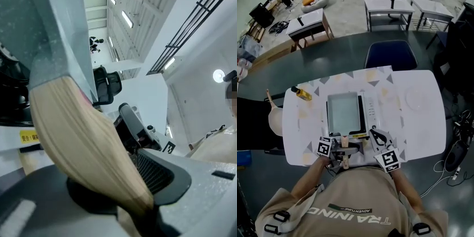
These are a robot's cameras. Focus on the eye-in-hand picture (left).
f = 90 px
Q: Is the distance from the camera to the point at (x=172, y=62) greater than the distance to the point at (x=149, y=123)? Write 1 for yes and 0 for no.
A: 1
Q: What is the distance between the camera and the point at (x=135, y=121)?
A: 0.6 feet
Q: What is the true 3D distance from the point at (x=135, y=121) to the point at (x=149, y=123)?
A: 10.7 feet
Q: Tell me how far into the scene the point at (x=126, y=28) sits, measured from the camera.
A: 9.1 feet
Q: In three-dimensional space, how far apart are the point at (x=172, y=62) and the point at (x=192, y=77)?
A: 5.1 feet
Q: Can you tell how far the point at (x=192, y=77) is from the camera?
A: 11.5 feet
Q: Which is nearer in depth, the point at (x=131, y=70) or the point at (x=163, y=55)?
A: The point at (x=163, y=55)
